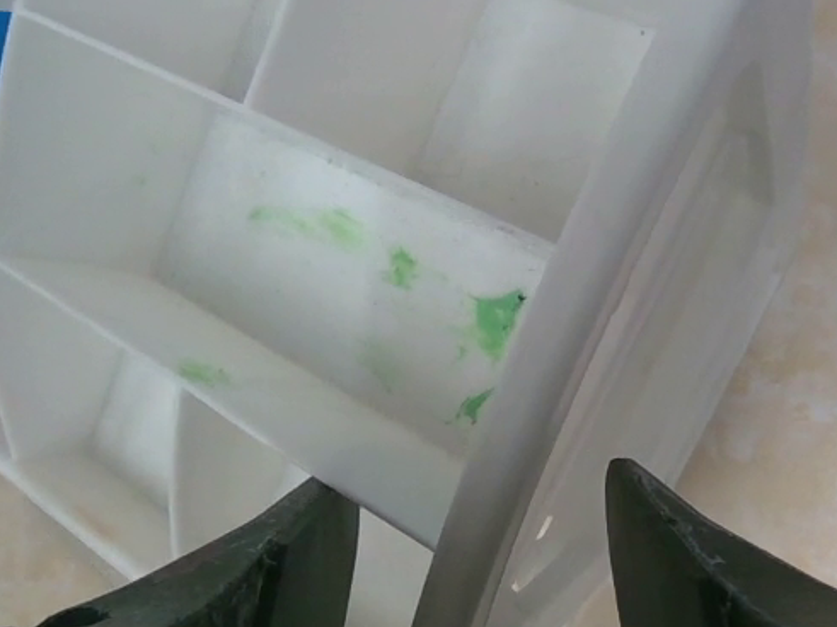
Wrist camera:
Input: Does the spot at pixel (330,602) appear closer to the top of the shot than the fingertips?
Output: No.
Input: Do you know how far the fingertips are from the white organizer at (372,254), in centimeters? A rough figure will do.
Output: 6 centimeters.
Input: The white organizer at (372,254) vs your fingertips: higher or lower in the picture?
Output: Higher.
